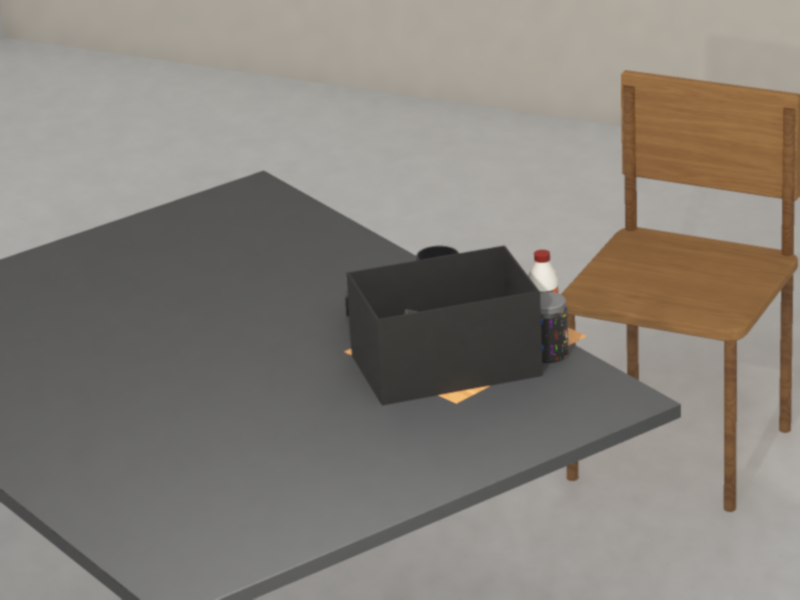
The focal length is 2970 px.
the jar at 554,327 range from camera - 5.3 metres
distance from camera to point 409,243 - 7.9 metres
point 725,423 vs point 143,412 farther - point 725,423
camera-to-point 454,346 distance - 5.2 metres
depth to point 482,265 - 5.4 metres
point 454,346 to the jar at 554,327 straight line - 0.2 metres
point 238,292 depth (from camera) - 5.7 metres
